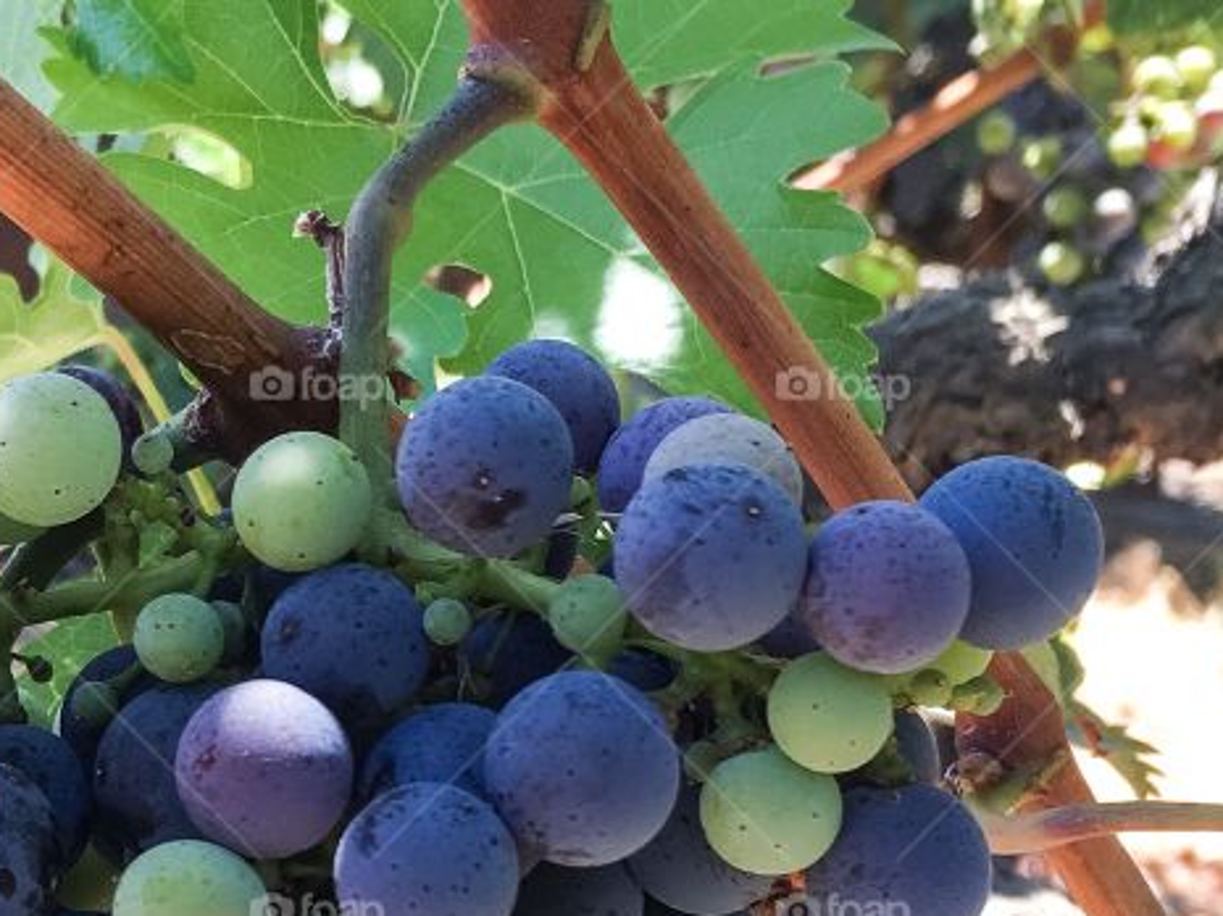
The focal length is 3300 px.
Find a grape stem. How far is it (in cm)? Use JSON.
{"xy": [387, 227], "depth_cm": 22.4}
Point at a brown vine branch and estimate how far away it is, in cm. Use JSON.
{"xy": [798, 411], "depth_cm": 23.9}
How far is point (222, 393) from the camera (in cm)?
23.0
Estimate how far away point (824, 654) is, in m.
0.209
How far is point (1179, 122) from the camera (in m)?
0.709
